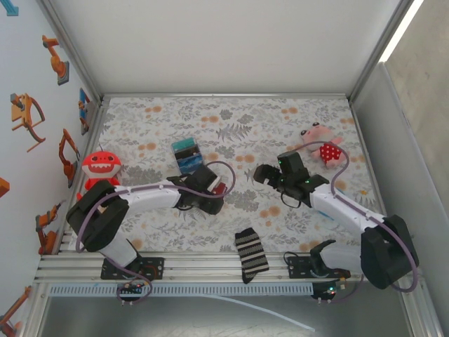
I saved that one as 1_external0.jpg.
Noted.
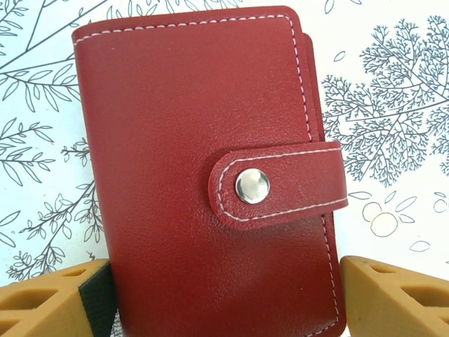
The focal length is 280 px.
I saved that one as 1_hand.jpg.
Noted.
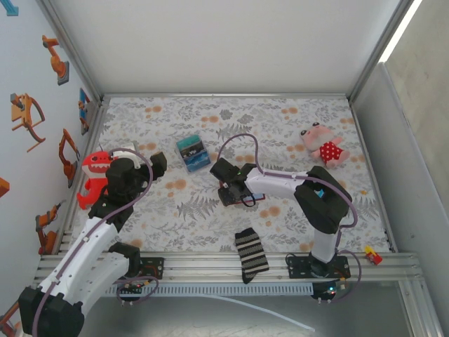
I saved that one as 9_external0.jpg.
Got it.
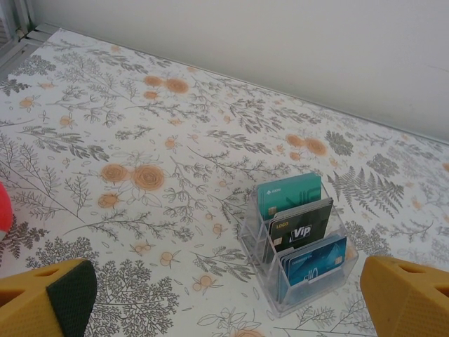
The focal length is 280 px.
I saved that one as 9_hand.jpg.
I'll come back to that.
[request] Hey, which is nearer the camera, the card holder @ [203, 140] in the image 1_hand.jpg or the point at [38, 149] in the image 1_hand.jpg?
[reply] card holder @ [203, 140] in the image 1_hand.jpg
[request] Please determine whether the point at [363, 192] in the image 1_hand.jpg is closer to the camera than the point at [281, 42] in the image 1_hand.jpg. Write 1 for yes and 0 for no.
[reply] 0
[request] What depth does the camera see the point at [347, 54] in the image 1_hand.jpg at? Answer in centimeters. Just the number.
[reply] 10.5
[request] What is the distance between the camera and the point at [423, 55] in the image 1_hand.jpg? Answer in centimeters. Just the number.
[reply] 10.7
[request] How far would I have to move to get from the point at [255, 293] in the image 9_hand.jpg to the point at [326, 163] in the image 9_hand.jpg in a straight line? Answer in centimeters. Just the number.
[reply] 26.1
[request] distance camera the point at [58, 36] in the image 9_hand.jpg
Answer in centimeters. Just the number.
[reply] 47.5
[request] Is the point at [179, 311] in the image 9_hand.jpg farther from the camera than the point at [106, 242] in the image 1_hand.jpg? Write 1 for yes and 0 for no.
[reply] 1
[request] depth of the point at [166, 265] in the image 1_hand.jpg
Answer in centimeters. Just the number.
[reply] 7.5
